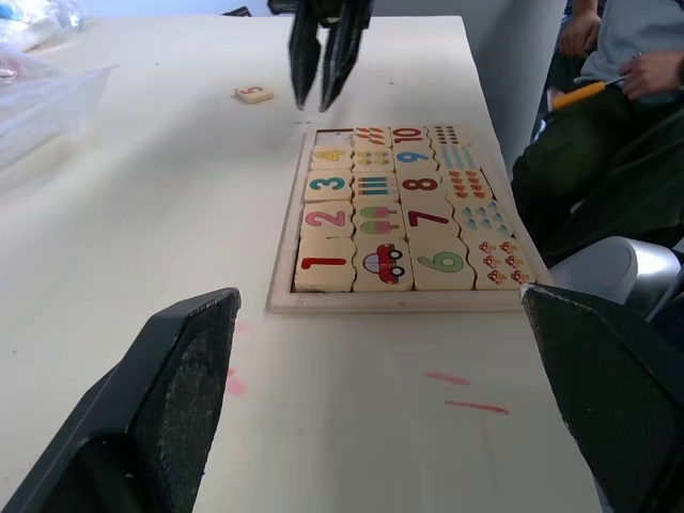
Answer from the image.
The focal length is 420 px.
Depth estimate for the puzzle board at (397,305), please. 0.187 m
distance camera the spot at pixel (399,174) 0.270 m
depth of the spot at pixel (68,200) 0.267 m
Is the distance from the camera to the spot at pixel (464,81) greater than the distance to the spot at pixel (368,129)? yes
please estimate depth for the spot at pixel (590,157) 0.883 m
ok so the spot at pixel (299,257) and the spot at pixel (485,467), which one is further away from the camera in this shot the spot at pixel (299,257)
Please estimate how far the puzzle board at (397,305) lies from the spot at pixel (399,174). 0.112 m
